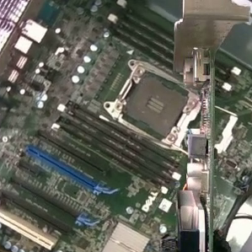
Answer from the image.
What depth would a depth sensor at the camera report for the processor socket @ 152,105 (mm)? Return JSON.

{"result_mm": 384}

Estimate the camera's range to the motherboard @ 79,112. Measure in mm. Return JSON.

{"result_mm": 394}

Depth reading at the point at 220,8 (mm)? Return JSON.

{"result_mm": 121}

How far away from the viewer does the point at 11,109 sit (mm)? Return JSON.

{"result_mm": 407}

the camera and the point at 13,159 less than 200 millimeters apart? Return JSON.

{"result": false}

